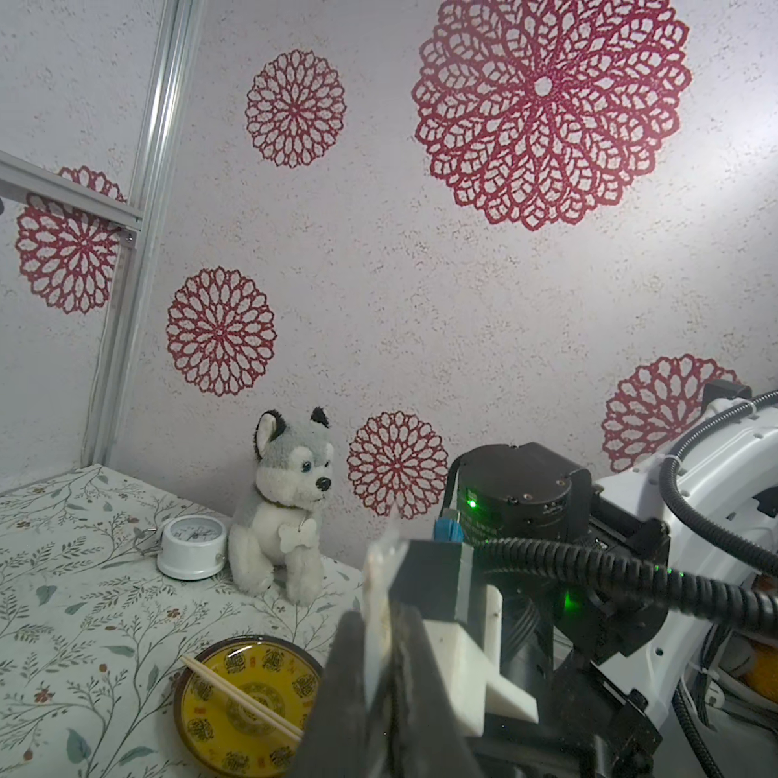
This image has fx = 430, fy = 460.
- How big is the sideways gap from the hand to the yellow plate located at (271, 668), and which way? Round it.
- Left by 5 inches.
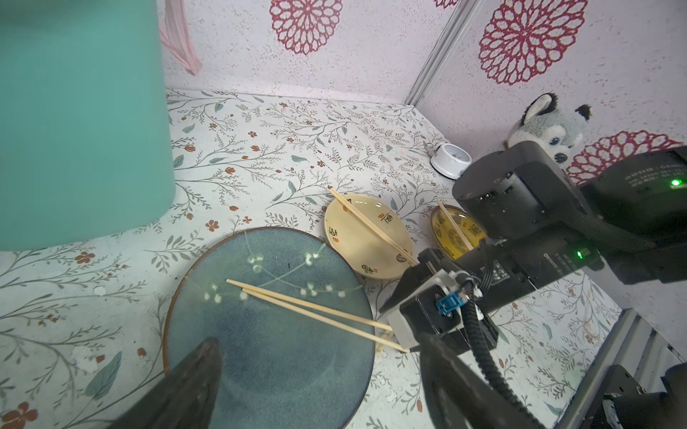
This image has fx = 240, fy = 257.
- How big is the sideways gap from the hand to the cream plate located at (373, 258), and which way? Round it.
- Right by 3 inches.
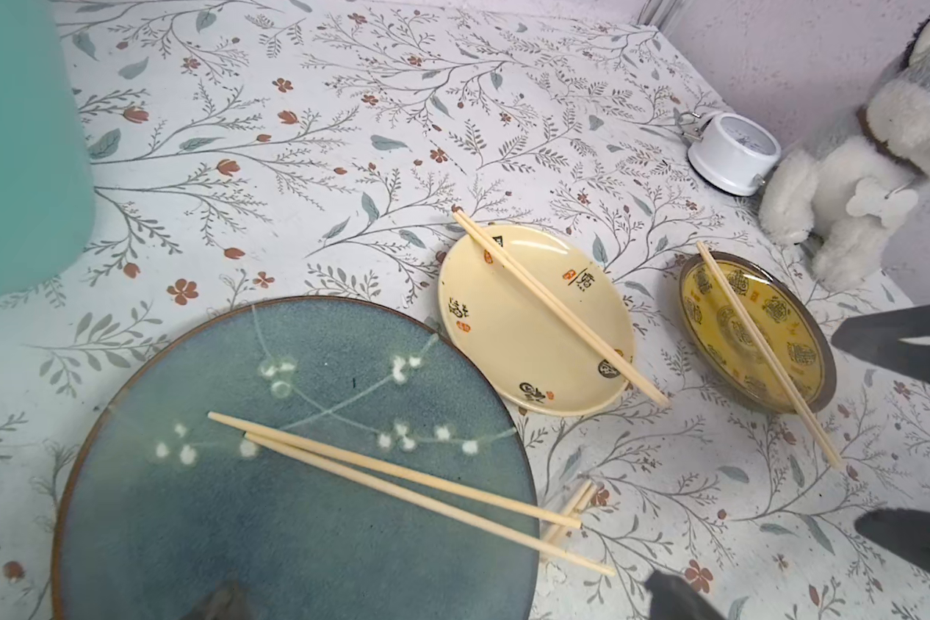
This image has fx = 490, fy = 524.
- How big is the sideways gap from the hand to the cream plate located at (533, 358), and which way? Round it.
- Right by 2 inches.
